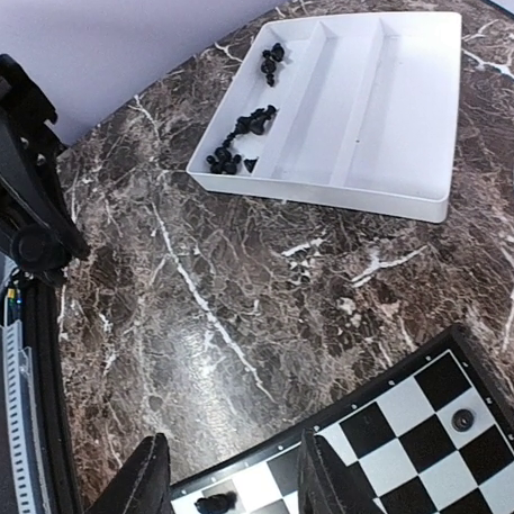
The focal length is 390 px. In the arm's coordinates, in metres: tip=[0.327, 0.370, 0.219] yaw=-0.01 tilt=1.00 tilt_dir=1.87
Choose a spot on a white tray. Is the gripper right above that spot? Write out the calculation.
White tray: at (359, 138)
Where the gripper would land: (349, 443)
Gap right in the picture ≈ 0.046 m
Gap up in the picture ≈ 0.278 m
Picture right, in the arm's axes = (cos(yaw), sin(yaw)) = (cos(-0.01), sin(-0.01)) = (1.000, -0.010)
Picture up, in the arm's axes = (-sin(yaw), cos(yaw)) = (0.010, 1.000)
Move = gap right · picture right + gap up · picture up = 0.046 · (1.000, -0.010) + 0.278 · (0.010, 1.000) = (0.049, 0.278) m
Goal = tip + move = (0.327, 0.370) + (0.049, 0.278) = (0.376, 0.648) m
Length of the move = √(0.049² + 0.278²) = 0.282 m
Lined up (within 0.02 m)? 0.282 ≥ 0.02, so no
